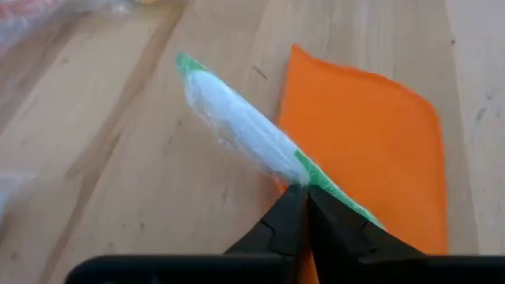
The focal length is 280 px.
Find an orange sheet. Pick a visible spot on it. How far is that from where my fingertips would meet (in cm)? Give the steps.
Where the fingertips would meet: at (303, 195), depth ≈ 10.9 cm
Orange sheet: at (360, 124), depth ≈ 15.9 cm
Forward = object depth − fingertip depth = 15.9 − 10.9 = 5.0 cm
Right of the fingertips ≈ 3.7 cm
Down from the fingertips ≈ -3.2 cm
Distance = √(forward² + right² + down²) = √(5.0² + 3.7² + (-3.2)²) = 7.0 cm
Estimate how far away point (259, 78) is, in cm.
16.2
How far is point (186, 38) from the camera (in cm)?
16.5
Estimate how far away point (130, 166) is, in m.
0.127
